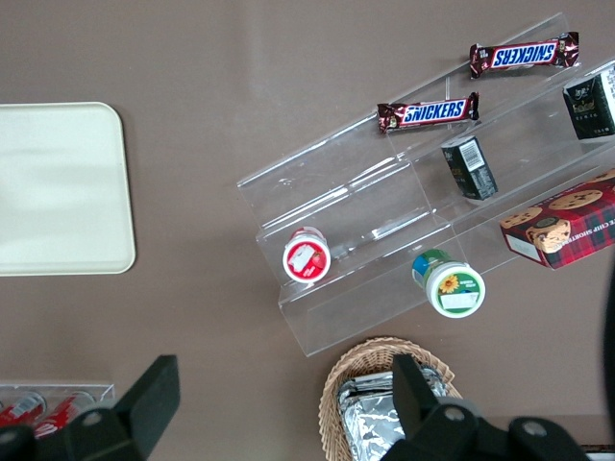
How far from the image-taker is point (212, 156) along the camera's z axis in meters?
0.562

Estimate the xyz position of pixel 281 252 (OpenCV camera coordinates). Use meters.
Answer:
(-0.048, 0.037, 0.573)

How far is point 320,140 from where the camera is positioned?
21.83 inches

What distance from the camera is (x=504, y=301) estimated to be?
0.599 m

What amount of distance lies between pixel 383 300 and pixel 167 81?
1.429ft

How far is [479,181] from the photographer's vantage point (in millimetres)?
434

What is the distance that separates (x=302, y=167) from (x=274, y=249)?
0.421 feet

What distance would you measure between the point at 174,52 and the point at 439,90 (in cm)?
37.8

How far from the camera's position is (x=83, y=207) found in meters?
0.581

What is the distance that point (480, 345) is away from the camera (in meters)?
0.615

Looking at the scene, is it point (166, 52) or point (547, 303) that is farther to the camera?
point (547, 303)

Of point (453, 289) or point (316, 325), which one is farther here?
point (316, 325)

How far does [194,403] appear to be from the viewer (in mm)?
637

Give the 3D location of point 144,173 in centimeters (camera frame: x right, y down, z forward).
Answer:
(-25.1, -8.1, 56.9)

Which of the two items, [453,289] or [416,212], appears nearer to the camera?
[453,289]

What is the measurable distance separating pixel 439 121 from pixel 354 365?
1.282 ft

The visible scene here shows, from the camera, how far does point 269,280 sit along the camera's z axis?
0.601 metres

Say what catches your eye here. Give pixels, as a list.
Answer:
- tray (57, 191)
